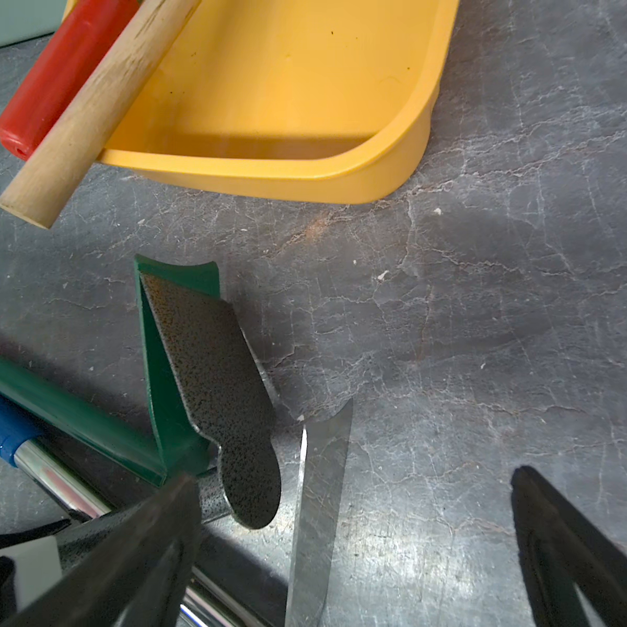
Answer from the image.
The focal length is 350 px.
| distance from fingertips to the wooden handle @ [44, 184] | 20.6cm |
